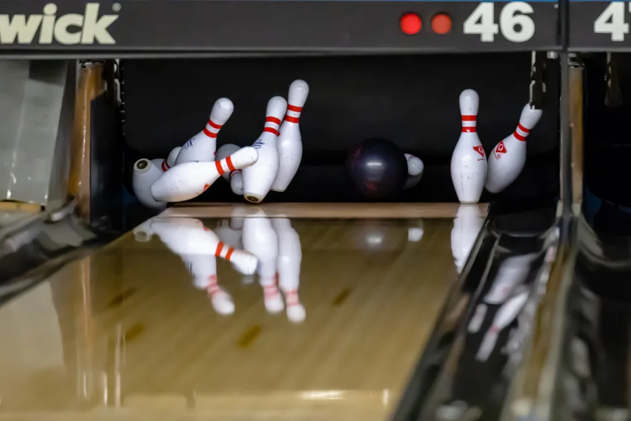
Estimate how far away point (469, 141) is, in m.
10.499
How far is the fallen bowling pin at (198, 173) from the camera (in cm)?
1043.5
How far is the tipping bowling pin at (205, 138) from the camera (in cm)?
1055.4
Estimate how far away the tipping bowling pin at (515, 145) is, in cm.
1056.8
